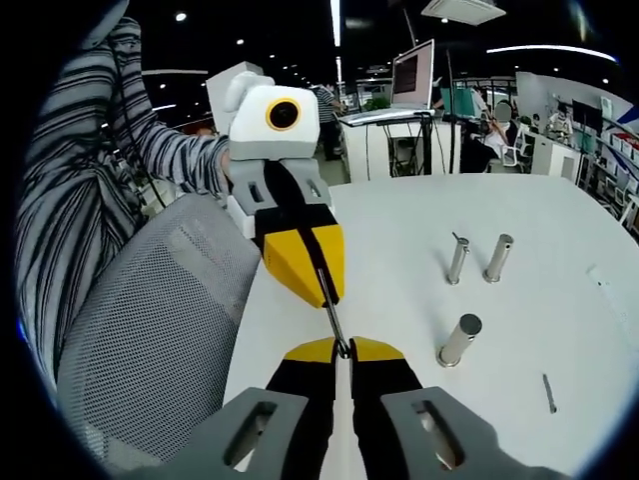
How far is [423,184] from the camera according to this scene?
0.473 metres

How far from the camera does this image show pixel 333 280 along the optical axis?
113mm

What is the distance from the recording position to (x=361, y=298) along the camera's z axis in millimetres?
242

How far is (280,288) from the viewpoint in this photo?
276 millimetres

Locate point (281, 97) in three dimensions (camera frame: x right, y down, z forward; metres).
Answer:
(-0.037, -0.106, 0.123)

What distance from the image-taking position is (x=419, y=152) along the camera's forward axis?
191.6 cm

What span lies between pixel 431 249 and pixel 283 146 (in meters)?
0.245

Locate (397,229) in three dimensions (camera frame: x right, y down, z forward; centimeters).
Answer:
(10.9, -2.6, 34.2)

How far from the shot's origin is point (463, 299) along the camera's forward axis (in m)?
0.209

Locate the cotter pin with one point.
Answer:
(331, 311)

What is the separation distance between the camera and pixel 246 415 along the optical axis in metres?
0.043

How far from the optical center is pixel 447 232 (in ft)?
1.028

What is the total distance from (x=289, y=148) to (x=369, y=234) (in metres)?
0.216

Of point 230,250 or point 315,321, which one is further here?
point 230,250

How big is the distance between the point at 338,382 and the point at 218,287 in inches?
7.91

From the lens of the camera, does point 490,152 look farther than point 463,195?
Yes

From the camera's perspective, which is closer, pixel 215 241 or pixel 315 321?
pixel 315 321

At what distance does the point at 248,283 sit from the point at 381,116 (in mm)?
508
